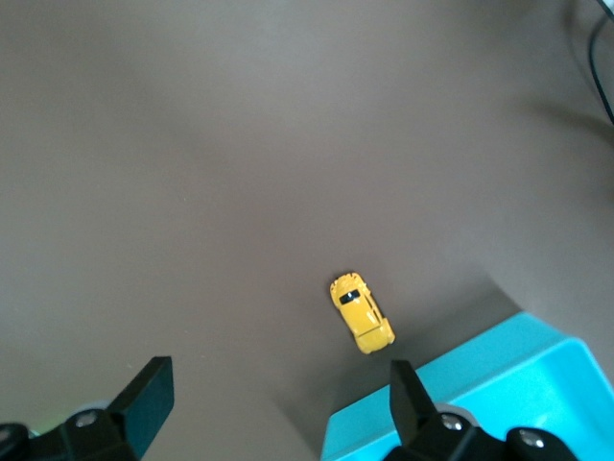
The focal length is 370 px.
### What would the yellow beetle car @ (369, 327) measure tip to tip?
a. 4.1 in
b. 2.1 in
a. 4.1 in

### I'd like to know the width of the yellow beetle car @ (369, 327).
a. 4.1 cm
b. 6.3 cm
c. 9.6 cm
a. 4.1 cm

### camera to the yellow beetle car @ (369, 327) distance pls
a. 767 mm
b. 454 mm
b. 454 mm

